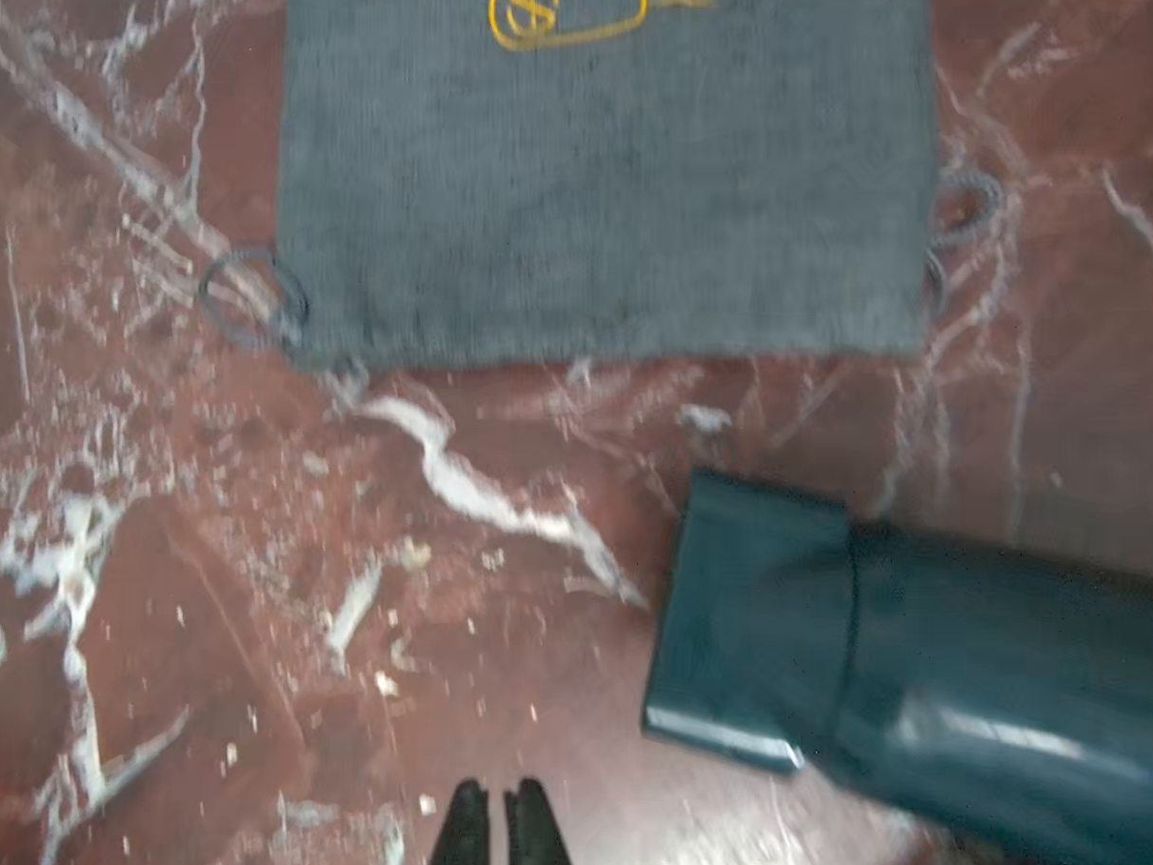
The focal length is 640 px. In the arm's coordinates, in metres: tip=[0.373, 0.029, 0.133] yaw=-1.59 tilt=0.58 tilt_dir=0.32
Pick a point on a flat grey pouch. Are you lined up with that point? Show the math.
Flat grey pouch: pixel (605, 164)
Going straight down, the gripper lands at: (573, 641)
Error right in the picture ≈ 0.011 m
Error up in the picture ≈ 0.144 m
Picture right, in the arm's axes = (cos(yaw), sin(yaw)) = (cos(-1.59), sin(-1.59)) = (-0.019, -1.000)
Picture up, in the arm's axes = (-sin(yaw), cos(yaw)) = (1.000, -0.019)
Move = error right * picture right + error up * picture up = 0.011 * (-0.019, -1.000) + 0.144 * (1.000, -0.019) = (0.144, -0.014) m
Goal = tip + move = (0.373, 0.029) + (0.144, -0.014) = (0.517, 0.015) m
Distance to move = sqrt(0.144^2 + (-0.014)^2) = 0.145 m
Lined up (within 0.02 m)? 0.145 >= 0.02, so no
